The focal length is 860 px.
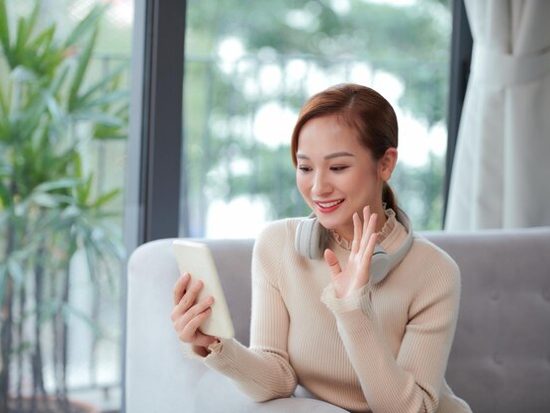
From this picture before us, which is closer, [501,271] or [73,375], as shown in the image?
[501,271]

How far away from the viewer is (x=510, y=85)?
110 inches

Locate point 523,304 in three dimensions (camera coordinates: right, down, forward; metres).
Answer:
(0.69, 0.27, 2.38)

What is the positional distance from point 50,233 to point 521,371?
1423 millimetres

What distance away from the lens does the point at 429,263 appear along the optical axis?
69.4 inches

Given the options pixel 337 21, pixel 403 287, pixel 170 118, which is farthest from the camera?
pixel 337 21

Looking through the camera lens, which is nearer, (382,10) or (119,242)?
(119,242)

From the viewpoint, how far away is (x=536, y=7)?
278cm

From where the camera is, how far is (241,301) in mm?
2107

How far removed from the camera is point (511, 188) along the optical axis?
278cm

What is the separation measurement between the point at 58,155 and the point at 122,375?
2.34 feet

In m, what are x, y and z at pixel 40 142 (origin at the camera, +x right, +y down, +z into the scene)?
(-0.70, -0.19, 2.55)

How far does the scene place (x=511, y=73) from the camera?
9.13 ft

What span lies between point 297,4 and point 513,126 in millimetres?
2512

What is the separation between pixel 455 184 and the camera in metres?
2.85

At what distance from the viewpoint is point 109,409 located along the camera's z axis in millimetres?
2819

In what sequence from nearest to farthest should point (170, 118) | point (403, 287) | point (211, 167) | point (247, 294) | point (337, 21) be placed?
1. point (403, 287)
2. point (247, 294)
3. point (170, 118)
4. point (211, 167)
5. point (337, 21)

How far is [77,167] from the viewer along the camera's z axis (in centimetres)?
261

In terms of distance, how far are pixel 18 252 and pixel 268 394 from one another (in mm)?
1180

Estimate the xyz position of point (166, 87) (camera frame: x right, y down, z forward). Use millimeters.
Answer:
(-319, -349, 2512)

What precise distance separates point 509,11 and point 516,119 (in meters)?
0.36

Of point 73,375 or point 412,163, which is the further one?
point 412,163

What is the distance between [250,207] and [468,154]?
4.94 ft
